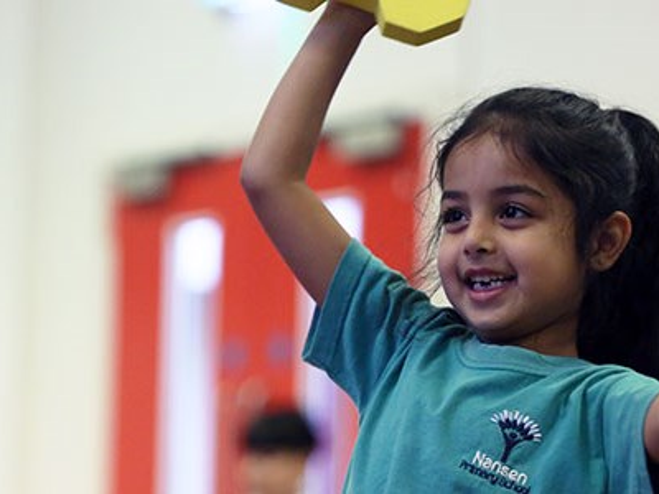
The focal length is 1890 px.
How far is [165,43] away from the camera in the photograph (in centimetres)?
673

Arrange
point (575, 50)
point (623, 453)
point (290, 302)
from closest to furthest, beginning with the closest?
point (623, 453), point (575, 50), point (290, 302)

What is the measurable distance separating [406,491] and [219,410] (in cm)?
476

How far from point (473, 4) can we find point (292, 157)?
9.52 ft

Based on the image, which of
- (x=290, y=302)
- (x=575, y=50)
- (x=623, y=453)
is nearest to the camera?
(x=623, y=453)

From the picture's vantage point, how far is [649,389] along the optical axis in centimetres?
179

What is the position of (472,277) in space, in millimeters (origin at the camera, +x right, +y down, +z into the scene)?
(143, 31, 1914)

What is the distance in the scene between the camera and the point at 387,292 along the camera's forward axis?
205 centimetres

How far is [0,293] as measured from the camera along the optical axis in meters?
7.22

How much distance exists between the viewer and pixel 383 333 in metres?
2.05

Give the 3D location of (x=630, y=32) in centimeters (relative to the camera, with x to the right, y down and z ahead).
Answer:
(71, -51, 454)

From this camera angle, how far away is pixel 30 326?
7.22 meters

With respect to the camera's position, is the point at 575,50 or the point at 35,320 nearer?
the point at 575,50

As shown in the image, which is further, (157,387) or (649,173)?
(157,387)

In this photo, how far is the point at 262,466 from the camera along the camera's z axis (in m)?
4.77

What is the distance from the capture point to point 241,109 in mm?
6415

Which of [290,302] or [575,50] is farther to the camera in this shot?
[290,302]

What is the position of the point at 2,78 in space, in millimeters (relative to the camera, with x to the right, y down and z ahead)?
(-1253, -648, 7211)

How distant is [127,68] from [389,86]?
1305 millimetres

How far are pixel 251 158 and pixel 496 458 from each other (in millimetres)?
445

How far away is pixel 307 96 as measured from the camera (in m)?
2.07

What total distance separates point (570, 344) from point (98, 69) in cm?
518

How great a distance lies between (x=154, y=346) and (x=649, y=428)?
516 cm
